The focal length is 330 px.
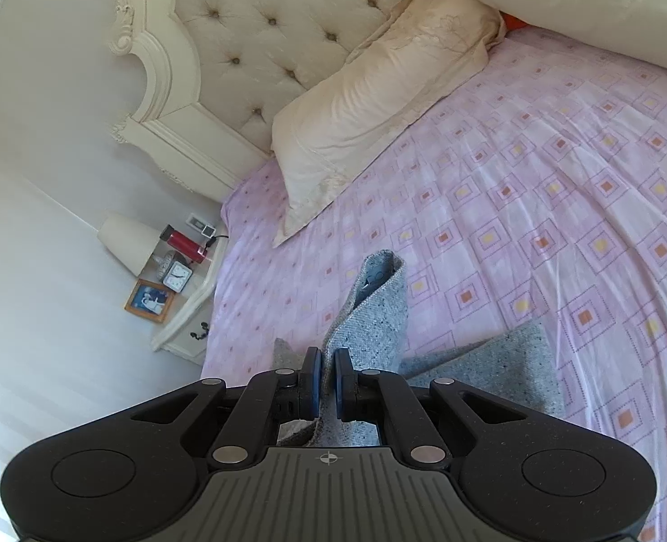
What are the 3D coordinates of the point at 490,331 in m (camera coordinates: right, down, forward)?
(0.121, 0.046, 0.234)

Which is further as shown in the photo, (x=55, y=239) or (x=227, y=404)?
(x=55, y=239)

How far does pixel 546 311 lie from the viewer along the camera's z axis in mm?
205

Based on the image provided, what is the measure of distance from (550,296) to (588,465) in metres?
0.198

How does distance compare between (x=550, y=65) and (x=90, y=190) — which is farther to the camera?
(x=90, y=190)

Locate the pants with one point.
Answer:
(371, 312)

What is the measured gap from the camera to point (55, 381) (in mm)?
798

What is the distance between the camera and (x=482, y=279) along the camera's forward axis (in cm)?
26.4

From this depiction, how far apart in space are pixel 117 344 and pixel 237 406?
4.248 ft

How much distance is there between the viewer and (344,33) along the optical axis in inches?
28.65

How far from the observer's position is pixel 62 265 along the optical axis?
3.306ft

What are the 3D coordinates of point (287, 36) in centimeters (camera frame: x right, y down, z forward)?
(-12.2, -63.4, 73.2)

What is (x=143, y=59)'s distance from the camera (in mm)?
710

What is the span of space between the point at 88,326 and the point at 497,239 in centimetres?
131.1

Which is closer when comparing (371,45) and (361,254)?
(361,254)

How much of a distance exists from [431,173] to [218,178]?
0.849 m

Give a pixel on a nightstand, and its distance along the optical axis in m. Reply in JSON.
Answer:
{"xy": [187, 312], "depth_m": 0.982}

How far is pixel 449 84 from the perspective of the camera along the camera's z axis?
1.584 feet

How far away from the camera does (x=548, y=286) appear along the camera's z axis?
212 mm

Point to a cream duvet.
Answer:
[556, 11]
